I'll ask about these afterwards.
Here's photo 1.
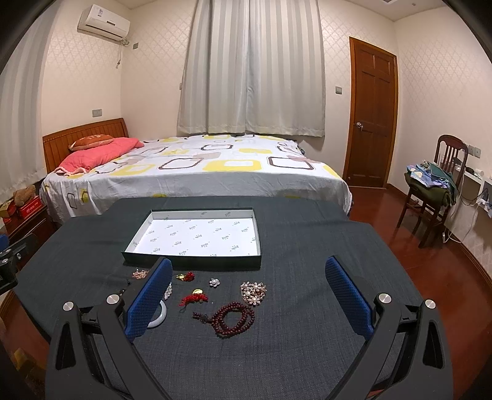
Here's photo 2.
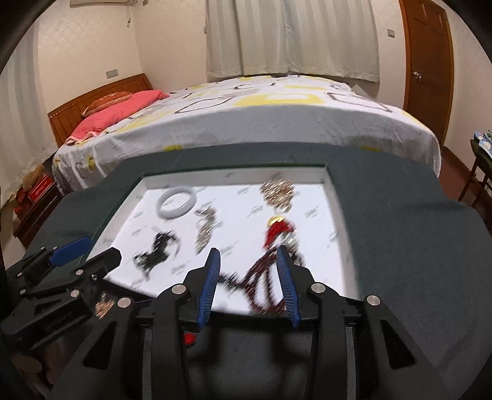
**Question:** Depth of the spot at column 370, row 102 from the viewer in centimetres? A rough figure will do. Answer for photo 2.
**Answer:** ~49 centimeters.

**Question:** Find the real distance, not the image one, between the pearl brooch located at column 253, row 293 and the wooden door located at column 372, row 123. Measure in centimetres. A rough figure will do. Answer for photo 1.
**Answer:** ~255 centimeters.

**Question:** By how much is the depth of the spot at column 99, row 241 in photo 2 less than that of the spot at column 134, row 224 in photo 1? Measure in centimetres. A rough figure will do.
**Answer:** 32 centimeters.

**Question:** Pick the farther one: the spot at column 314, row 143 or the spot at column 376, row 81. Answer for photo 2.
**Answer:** The spot at column 376, row 81.

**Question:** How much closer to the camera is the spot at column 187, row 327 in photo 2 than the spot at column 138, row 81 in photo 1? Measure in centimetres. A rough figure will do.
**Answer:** 165 centimeters.

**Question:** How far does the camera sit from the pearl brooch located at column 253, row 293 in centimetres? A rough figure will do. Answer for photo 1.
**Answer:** ~33 centimeters.

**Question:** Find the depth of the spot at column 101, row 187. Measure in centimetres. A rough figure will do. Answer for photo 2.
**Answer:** ~40 centimeters.

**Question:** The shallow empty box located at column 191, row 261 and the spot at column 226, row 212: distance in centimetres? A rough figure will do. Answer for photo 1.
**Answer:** ~22 centimeters.

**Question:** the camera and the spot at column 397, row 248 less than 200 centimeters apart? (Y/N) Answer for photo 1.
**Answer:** Y.

